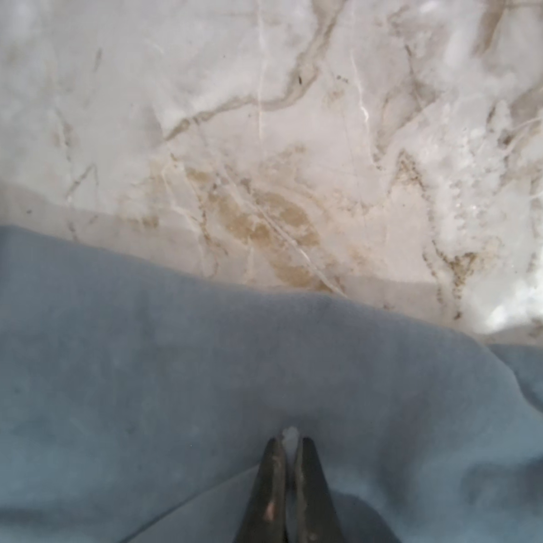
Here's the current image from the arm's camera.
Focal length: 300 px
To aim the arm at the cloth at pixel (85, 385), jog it 6.3 centimetres left and 2.0 centimetres up.
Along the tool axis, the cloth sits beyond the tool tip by 0.9 centimetres.
